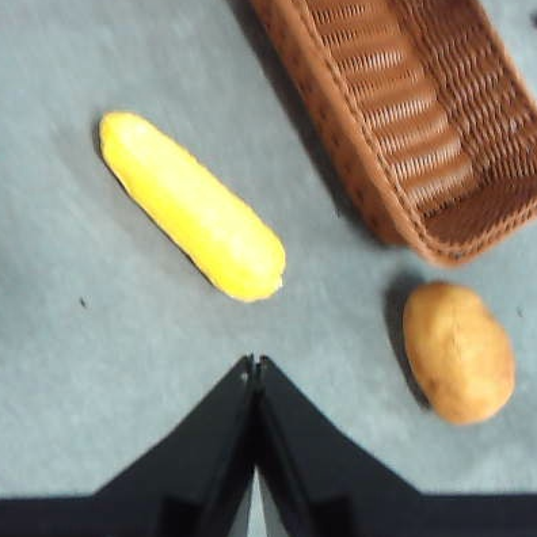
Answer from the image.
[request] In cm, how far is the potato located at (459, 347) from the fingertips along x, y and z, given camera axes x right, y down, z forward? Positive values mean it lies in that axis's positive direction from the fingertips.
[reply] (12.6, 3.1, 24.7)
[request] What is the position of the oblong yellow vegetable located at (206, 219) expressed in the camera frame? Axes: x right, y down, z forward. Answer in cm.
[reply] (-2.6, -1.9, 33.4)
